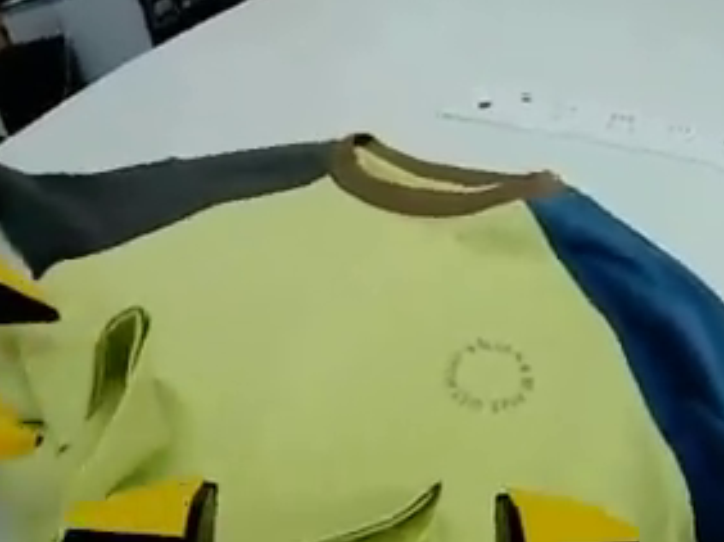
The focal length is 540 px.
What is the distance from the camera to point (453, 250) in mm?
260

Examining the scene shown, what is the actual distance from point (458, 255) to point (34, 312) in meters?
0.197

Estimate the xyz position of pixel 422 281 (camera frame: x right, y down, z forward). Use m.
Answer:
(0.028, 0.005, 0.248)

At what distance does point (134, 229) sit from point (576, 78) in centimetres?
35.5

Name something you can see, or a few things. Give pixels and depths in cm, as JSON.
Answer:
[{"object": "yellow-green T-shirt", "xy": [388, 373], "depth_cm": 21.3}, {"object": "brown collar", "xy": [440, 178], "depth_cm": 31.0}]

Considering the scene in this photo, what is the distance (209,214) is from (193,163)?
0.074m

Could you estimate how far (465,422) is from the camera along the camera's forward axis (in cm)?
19.1

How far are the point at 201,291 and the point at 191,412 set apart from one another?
2.86 inches

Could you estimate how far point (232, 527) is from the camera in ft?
0.556

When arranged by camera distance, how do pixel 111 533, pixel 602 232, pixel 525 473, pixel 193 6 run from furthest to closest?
pixel 193 6
pixel 602 232
pixel 525 473
pixel 111 533

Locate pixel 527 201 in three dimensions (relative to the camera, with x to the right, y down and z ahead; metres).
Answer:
(0.085, -0.035, 0.265)

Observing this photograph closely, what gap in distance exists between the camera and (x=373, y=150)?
13.32 inches

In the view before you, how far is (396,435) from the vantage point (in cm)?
19.1

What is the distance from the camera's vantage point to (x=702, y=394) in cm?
16.9

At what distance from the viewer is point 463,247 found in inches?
10.23

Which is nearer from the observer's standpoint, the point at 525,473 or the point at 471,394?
the point at 525,473

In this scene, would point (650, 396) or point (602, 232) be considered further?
point (602, 232)

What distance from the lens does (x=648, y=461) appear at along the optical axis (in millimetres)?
163
